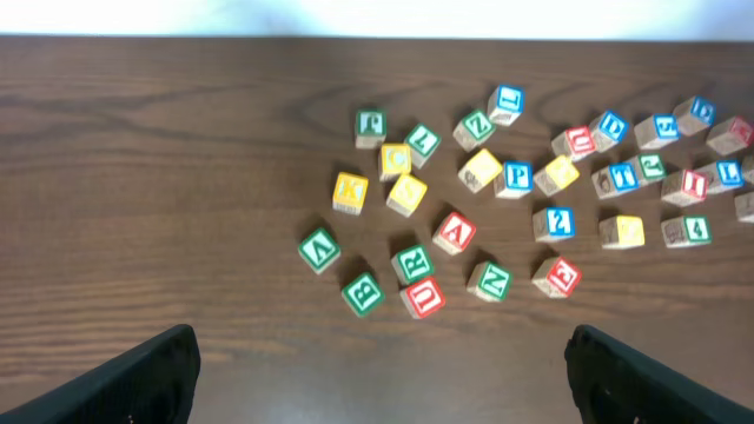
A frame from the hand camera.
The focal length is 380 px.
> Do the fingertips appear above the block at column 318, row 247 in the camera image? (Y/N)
N.
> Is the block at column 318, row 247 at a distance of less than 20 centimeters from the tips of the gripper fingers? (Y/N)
N.
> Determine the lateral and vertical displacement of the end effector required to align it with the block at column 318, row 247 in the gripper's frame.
Left: 5.8 centimeters and down: 11.6 centimeters.
